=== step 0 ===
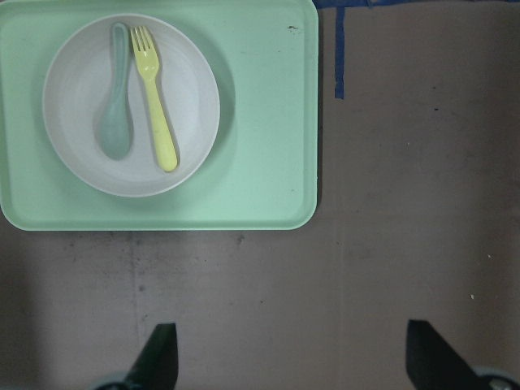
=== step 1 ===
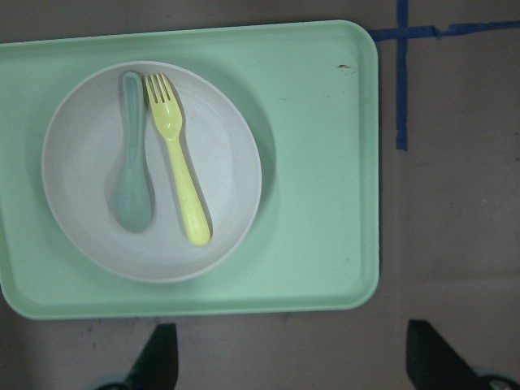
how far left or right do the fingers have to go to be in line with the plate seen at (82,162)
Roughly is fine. 18cm left.
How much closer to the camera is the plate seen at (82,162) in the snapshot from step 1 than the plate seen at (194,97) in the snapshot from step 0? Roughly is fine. 7cm.
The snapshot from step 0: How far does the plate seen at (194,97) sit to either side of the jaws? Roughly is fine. 9cm left.
